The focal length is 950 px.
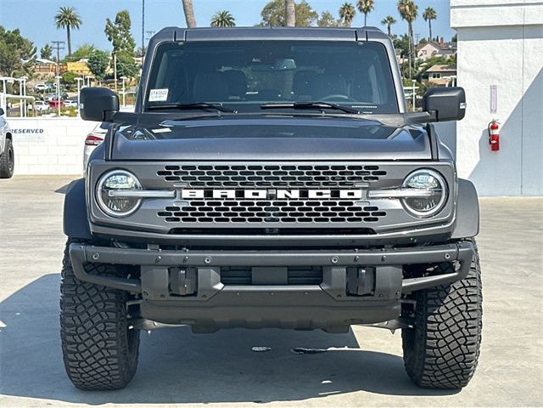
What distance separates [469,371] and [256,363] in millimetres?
1395

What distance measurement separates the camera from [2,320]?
23.0 ft

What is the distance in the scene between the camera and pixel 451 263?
471 centimetres

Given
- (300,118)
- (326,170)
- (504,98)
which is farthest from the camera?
(504,98)

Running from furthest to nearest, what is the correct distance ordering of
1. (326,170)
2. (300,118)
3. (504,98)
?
(504,98)
(300,118)
(326,170)

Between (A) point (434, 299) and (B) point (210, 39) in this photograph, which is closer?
(A) point (434, 299)

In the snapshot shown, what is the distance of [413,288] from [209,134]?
1.28 m

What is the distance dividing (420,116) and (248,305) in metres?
1.79

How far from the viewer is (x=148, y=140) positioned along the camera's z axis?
4.72 m

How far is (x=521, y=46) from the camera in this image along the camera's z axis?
1595 centimetres

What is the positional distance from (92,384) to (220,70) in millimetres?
2133

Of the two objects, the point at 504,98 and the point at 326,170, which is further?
the point at 504,98

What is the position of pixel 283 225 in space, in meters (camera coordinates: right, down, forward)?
(0.06, 0.10, 4.45)

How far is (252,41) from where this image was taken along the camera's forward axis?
20.5ft

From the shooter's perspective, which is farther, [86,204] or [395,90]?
[395,90]

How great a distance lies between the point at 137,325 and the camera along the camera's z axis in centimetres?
505

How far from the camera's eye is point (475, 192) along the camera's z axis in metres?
4.93

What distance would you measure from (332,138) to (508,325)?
110 inches

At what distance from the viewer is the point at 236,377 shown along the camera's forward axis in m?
5.52

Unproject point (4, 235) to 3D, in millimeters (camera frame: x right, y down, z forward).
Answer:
(-3240, 376, 11555)

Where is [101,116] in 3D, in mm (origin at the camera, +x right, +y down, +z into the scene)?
(-1036, -535, 5793)

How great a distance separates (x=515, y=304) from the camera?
753cm

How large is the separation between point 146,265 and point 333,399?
136 centimetres
